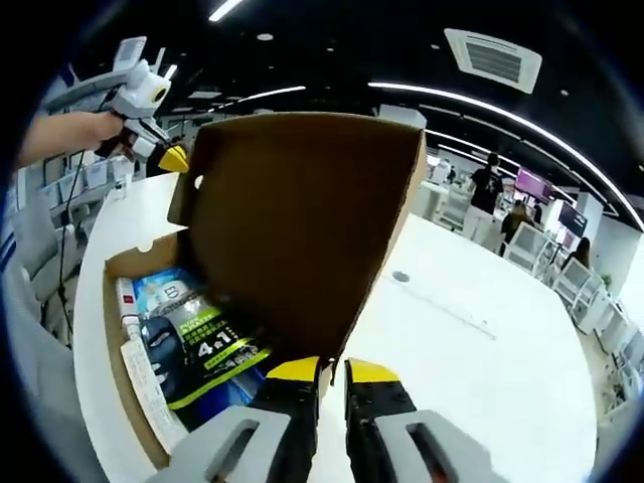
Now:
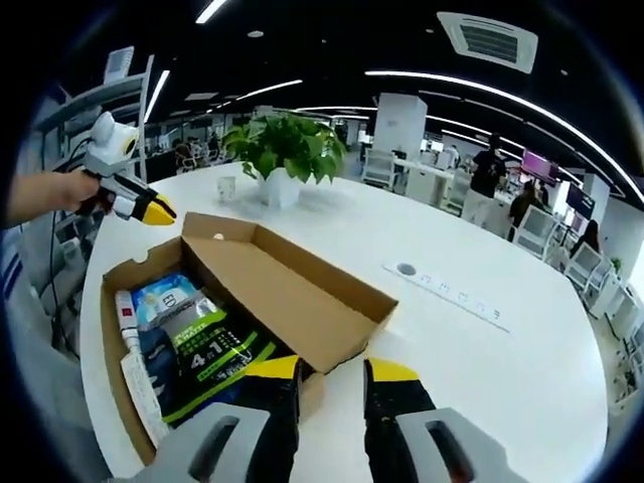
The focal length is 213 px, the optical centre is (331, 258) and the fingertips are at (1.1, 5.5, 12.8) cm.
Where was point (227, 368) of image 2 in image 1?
[235, 356]
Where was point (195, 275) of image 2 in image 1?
[198, 270]
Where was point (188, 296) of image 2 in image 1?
[191, 288]
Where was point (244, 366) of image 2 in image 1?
[253, 355]
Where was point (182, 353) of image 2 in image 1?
[188, 342]
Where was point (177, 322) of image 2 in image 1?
[182, 312]
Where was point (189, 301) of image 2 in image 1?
[193, 293]
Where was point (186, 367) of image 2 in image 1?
[193, 355]
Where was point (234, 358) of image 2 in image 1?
[243, 348]
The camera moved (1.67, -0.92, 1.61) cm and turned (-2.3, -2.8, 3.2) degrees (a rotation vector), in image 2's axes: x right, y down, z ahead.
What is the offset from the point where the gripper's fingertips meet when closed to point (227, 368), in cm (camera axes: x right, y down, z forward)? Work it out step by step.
Match in image 1: (235, 356)
Lens distortion: too large to triangulate
Depth by eye ≈ 13.9 cm
Right of the camera ≈ -8.3 cm
Down from the camera ≈ 8.7 cm
Offset = (right, down, depth) - fingertips = (-8.3, 8.7, 13.9) - (1.1, 5.5, 12.8) = (-9.4, 3.2, 1.1) cm
If I closed now, would that point be between the fingertips? no
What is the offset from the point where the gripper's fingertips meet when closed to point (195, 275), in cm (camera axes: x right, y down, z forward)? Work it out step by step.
Match in image 1: (198, 270)
Lens distortion: too large to triangulate
Depth by eye ≈ 26.0 cm
Right of the camera ≈ -19.4 cm
Down from the camera ≈ 2.3 cm
Offset = (right, down, depth) - fingertips = (-19.4, 2.3, 26.0) - (1.1, 5.5, 12.8) = (-20.5, -3.2, 13.2) cm
If I closed now, would that point be between the fingertips? no
